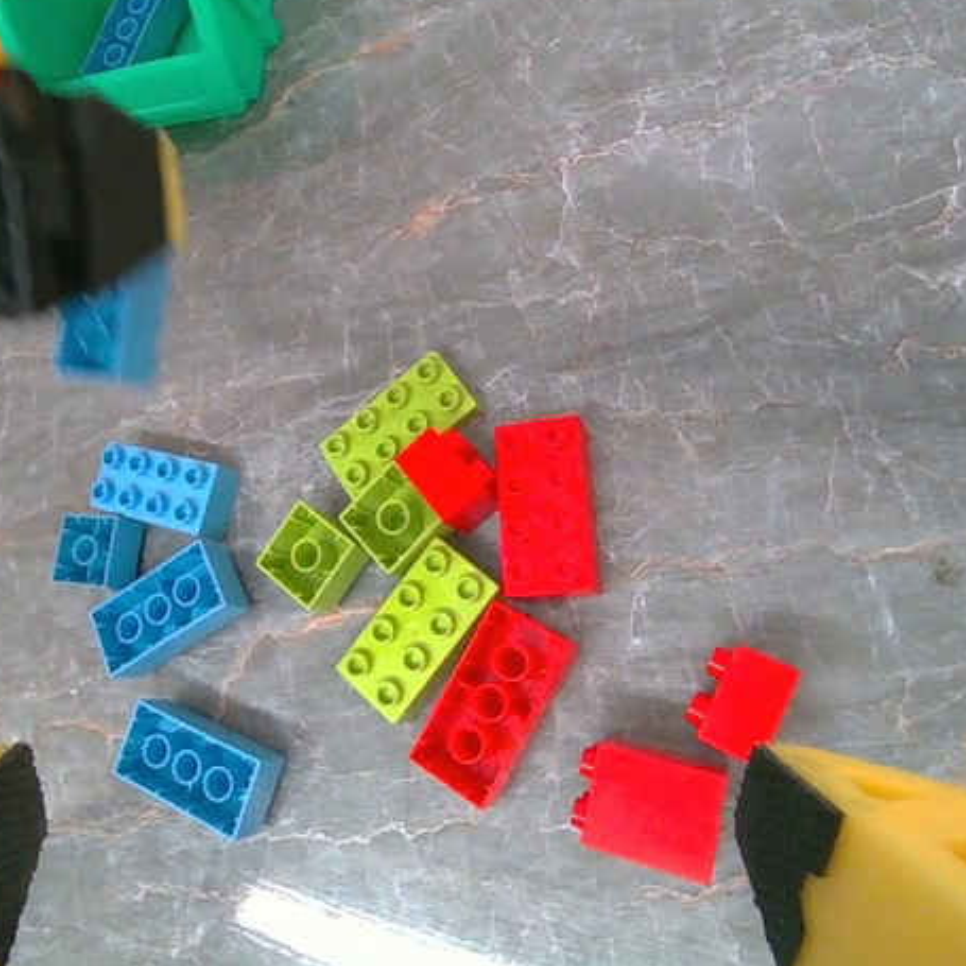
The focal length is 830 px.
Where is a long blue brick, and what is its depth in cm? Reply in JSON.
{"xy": [166, 489], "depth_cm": 36.5}
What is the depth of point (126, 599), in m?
0.360
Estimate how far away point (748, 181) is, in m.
0.314
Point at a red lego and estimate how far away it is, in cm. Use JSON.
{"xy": [514, 663], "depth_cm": 29.3}
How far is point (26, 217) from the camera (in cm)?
20.9
